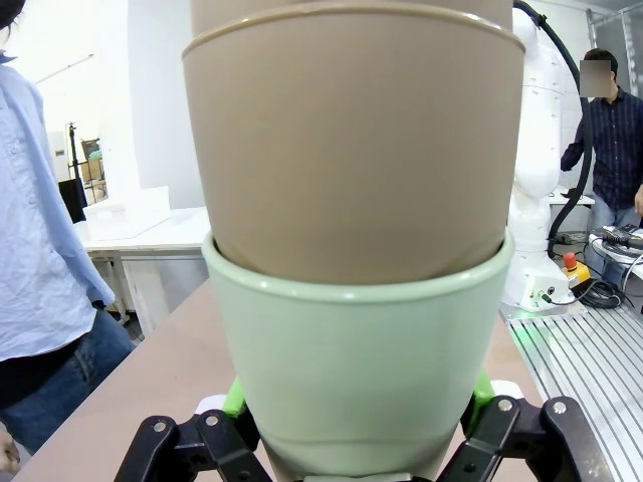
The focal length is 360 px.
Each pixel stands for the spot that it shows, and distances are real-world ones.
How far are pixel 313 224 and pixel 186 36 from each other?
9.058ft

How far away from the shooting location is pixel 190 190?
2.40 metres

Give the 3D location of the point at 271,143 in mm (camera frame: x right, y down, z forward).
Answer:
(-8, -17, 57)

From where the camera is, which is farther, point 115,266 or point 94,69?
point 115,266

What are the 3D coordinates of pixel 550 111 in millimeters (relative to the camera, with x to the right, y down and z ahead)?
(508, -302, 663)

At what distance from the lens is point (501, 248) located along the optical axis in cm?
7.3

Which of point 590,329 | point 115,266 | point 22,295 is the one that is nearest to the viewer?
point 22,295

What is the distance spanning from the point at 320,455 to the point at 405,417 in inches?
1.00

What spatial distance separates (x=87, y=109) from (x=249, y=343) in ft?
12.97

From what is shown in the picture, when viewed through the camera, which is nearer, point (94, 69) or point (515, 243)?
point (515, 243)

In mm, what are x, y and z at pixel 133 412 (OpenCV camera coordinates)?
(-246, 214, 397)

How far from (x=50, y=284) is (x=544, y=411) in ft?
2.07

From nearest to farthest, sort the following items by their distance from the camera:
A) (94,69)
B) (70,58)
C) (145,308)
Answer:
(94,69) < (145,308) < (70,58)

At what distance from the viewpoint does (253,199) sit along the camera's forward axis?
2.47 inches

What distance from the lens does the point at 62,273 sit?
1.641 ft

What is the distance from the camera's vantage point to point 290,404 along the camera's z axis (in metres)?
0.08

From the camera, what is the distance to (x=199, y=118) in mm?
64

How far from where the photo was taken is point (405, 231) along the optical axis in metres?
0.06

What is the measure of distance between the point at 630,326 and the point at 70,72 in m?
4.47

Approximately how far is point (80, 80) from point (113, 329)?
3.51 m

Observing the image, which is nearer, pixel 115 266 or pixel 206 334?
pixel 206 334

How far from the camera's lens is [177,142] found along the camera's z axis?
220.0 centimetres

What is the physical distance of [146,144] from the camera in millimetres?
1859
